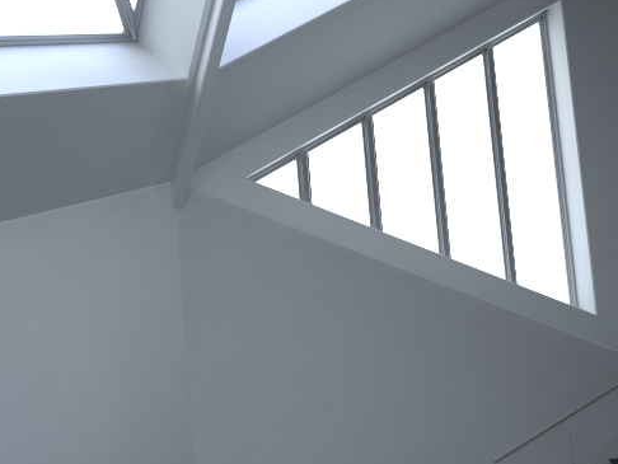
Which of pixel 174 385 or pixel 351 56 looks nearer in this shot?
pixel 174 385

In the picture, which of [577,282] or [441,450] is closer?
[441,450]

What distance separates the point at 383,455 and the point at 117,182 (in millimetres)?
6229

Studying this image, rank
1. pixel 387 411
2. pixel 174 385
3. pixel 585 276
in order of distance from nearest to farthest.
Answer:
pixel 174 385, pixel 387 411, pixel 585 276

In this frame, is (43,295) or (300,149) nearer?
(43,295)

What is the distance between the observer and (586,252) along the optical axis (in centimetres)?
2068

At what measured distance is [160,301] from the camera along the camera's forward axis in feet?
55.6

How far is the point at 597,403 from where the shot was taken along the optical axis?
20.0m

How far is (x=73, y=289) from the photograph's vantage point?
49.2ft

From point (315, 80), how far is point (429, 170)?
302 cm

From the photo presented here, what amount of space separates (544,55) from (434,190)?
3.68m

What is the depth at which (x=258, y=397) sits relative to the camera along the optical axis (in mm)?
17666

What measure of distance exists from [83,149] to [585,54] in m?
10.7

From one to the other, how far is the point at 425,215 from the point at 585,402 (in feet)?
14.0

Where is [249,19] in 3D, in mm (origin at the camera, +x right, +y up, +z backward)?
(-906, 3189, -17294)

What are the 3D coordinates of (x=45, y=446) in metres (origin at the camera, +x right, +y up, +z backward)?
(-3.33, -2.71, -13.90)

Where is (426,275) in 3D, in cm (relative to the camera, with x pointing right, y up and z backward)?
(197, -74, -1928)

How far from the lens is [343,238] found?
1885 cm

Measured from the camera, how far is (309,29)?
17531 mm

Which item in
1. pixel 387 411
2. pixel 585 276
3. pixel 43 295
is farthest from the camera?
pixel 585 276

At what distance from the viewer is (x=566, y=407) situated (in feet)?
64.8

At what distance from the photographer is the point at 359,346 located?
729 inches

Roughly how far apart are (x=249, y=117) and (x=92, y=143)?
12.4 ft
